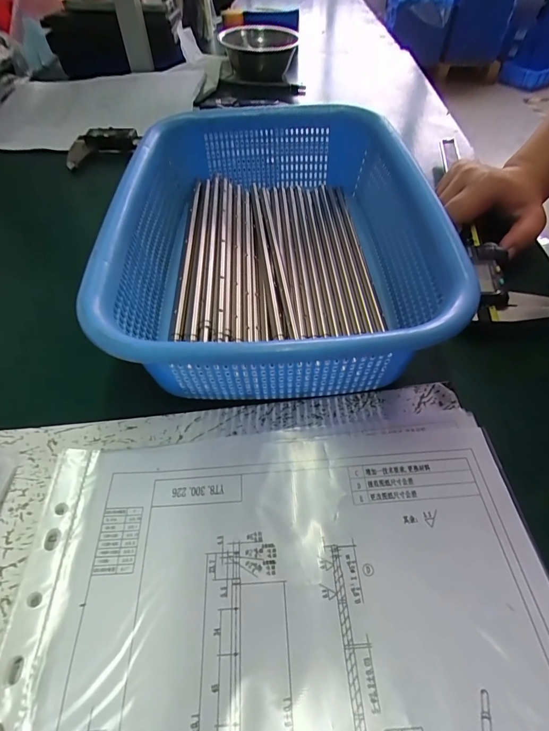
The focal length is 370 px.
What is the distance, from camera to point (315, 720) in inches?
5.58

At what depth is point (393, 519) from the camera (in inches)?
7.24

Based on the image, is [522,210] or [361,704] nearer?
[361,704]

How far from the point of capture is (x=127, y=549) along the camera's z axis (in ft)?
0.59

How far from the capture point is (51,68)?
1.908 ft

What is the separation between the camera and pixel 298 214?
1.126 feet

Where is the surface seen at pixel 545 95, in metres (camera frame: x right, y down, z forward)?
(1.477, -1.474, 2.020)

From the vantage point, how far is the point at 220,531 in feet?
0.61

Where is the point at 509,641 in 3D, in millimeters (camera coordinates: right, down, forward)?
(96, 113, 152)

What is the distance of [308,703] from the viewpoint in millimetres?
145

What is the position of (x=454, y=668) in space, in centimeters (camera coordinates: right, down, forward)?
(7.2, 12.1, 14.8)

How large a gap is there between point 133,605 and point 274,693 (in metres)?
0.07

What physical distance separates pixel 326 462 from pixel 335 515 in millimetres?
27

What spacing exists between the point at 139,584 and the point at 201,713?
0.06m

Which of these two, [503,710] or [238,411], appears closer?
[503,710]

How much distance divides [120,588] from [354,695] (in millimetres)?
109

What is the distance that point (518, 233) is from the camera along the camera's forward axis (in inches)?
11.32

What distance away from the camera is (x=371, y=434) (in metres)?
0.21

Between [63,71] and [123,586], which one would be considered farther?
[63,71]

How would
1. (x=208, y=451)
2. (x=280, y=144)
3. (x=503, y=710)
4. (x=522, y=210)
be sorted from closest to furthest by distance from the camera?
(x=503, y=710)
(x=208, y=451)
(x=522, y=210)
(x=280, y=144)

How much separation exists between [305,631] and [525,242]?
0.30 m

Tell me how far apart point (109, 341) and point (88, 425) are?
8.3 centimetres

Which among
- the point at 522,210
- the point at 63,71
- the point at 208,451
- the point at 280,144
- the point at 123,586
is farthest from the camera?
the point at 63,71
